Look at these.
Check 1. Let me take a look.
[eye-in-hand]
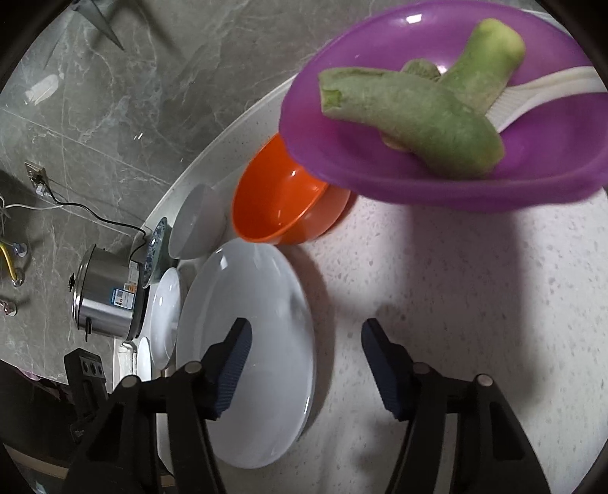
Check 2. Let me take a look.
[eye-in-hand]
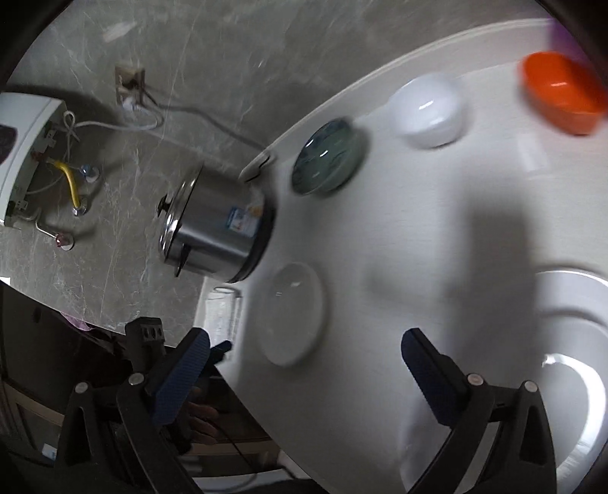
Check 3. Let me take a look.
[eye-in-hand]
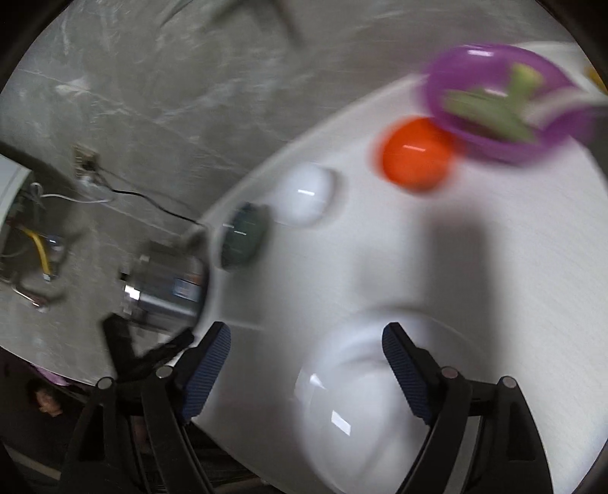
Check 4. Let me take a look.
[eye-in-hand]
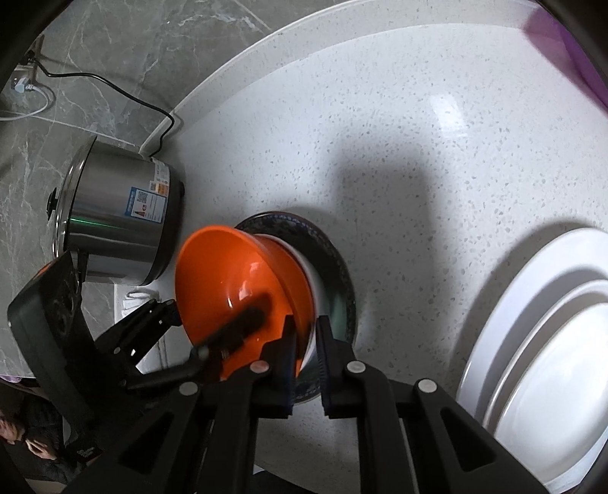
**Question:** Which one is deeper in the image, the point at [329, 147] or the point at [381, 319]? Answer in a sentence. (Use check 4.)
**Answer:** Of the point at [381, 319] and the point at [329, 147], the camera is farther from the point at [329, 147].

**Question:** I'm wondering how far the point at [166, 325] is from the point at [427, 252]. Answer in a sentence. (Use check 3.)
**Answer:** The point at [427, 252] and the point at [166, 325] sit about 57 centimetres from each other.

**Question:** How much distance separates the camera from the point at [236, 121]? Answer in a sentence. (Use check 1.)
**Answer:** Measured from the camera, the point at [236, 121] is 25 centimetres away.

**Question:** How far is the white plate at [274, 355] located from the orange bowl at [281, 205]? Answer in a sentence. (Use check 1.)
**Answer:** distance from the white plate at [274, 355] to the orange bowl at [281, 205] is roughly 13 centimetres

